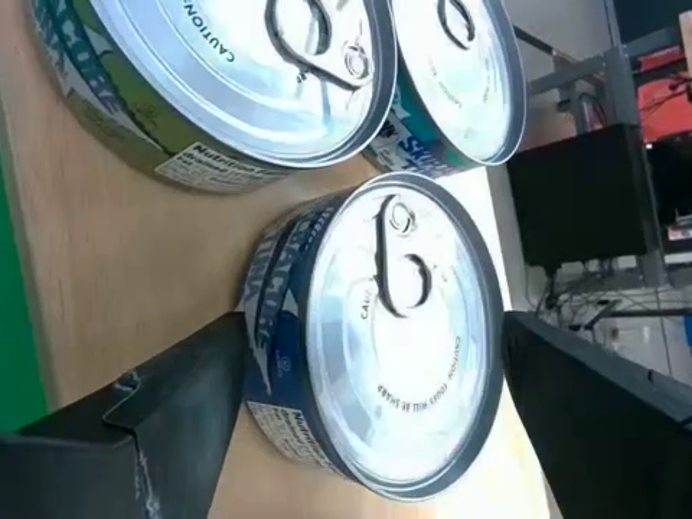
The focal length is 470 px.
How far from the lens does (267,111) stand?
0.10 meters

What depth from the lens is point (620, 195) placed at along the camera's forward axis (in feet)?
6.82

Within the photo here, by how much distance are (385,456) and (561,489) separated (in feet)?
0.13

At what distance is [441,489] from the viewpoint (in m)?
0.12

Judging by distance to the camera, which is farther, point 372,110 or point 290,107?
point 372,110

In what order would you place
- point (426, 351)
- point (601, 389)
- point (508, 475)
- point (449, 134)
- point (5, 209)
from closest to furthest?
point (601, 389) < point (5, 209) < point (426, 351) < point (449, 134) < point (508, 475)

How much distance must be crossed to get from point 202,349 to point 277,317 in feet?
0.08

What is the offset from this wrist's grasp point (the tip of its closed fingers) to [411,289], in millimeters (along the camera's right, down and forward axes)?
(8, -10, 15)

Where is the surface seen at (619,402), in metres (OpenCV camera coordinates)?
(0.040, 0.021, 0.070)

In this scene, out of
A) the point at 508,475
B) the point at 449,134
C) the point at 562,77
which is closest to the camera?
the point at 449,134

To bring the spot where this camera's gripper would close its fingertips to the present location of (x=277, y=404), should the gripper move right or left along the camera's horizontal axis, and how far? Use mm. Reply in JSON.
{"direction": "left", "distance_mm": 25}

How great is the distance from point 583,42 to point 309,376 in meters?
4.31

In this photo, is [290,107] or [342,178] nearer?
[290,107]

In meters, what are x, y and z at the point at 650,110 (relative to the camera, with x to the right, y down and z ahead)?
(1.732, -0.848, 2.661)

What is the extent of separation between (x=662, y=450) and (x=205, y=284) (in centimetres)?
9.7

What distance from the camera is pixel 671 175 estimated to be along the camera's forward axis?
2595mm

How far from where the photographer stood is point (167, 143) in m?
0.10

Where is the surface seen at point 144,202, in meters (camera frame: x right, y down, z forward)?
(-0.047, -0.013, 0.110)

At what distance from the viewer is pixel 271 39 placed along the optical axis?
0.10 m

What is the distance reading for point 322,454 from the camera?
4.24 inches

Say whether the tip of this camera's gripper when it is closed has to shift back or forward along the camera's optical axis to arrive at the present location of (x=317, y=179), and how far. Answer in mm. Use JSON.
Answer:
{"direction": "forward", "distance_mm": 41}

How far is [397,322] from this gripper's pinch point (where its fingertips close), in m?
0.01

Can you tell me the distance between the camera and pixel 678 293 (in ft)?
8.88

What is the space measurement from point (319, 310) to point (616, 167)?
235.8 cm

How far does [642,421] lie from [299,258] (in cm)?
7.0

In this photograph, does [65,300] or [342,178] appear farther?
[342,178]

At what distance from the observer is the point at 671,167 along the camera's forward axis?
102.55 inches
